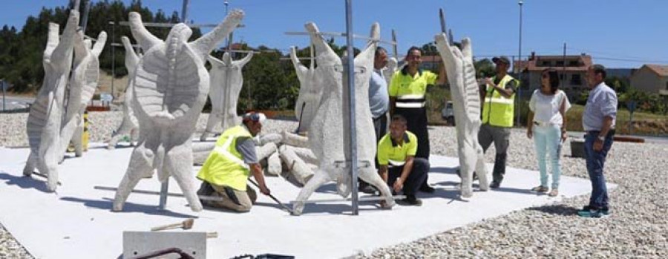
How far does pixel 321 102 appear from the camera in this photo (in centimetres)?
638

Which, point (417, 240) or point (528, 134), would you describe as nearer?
point (417, 240)

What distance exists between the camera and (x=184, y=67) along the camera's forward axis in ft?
20.0

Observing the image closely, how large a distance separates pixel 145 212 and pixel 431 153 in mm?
7774

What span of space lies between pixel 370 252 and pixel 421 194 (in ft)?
9.08

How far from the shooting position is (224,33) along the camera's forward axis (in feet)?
20.0

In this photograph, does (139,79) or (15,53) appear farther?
(15,53)

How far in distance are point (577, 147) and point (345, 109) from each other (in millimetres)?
7808

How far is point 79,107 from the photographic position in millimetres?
8531

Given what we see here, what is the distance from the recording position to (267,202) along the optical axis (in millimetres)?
6680

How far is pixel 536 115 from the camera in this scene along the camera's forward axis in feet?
24.0

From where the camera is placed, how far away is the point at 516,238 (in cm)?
539

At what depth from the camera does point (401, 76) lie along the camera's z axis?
7.20m

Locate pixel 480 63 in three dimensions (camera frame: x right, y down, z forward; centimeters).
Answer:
(999, -450, 4478)

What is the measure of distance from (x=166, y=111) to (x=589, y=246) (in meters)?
3.84

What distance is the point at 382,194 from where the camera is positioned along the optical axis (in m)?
6.42

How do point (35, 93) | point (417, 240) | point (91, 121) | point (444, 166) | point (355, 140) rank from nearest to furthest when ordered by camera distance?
point (417, 240) → point (355, 140) → point (444, 166) → point (91, 121) → point (35, 93)

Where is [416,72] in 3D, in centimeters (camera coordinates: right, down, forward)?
(90, -62, 717)

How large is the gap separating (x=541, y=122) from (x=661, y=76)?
53.7 meters

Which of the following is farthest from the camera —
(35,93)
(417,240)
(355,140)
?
(35,93)

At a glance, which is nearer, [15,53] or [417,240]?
[417,240]

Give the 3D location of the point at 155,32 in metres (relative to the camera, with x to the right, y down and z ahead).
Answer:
(-8.98, -4.89, 33.06)

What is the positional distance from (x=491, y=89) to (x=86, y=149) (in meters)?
6.92
